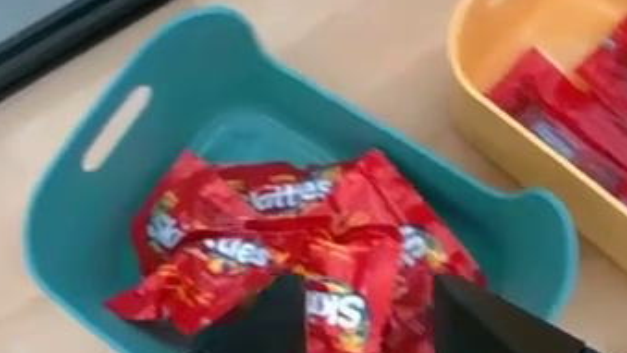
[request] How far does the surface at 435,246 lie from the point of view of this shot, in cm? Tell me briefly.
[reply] The surface at 435,246 has a depth from the camera of 28.0 cm.
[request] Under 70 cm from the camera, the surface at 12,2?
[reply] nope
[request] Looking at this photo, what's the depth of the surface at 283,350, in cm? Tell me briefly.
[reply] The z-distance from the camera to the surface at 283,350 is 7.8 cm.
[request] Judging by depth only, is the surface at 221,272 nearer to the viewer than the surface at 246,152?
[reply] yep
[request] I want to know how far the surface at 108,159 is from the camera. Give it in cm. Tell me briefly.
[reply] Seen from the camera, the surface at 108,159 lies at a depth of 28.0 cm.
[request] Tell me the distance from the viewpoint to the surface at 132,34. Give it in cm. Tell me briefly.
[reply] Measured from the camera, the surface at 132,34 is 35.6 cm away.
